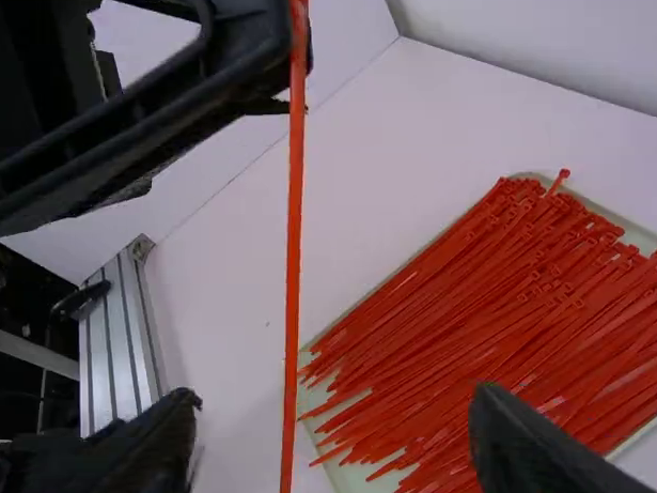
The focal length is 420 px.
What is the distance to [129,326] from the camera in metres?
0.640

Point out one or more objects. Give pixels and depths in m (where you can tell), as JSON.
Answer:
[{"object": "long red cable tie", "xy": [294, 261]}, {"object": "aluminium rail", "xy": [118, 335], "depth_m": 0.642}]

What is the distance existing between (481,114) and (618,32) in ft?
0.570

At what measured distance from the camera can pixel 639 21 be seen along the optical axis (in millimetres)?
422

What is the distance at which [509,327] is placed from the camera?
0.389 m

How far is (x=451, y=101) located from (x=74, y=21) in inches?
23.89

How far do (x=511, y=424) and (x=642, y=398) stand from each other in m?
0.325

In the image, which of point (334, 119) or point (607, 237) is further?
point (334, 119)

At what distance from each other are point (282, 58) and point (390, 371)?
392 millimetres

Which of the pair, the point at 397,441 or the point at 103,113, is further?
the point at 397,441

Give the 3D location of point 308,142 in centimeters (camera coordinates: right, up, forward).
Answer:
(-3.6, 18.4, 75.2)

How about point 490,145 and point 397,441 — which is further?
point 490,145

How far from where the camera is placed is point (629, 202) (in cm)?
41.2

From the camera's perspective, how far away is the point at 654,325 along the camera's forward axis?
0.332 meters

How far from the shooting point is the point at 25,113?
100 mm

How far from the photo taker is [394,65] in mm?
762

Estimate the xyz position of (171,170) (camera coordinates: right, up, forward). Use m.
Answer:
(-0.279, 0.134, 0.747)

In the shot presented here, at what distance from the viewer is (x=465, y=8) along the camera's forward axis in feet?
2.073
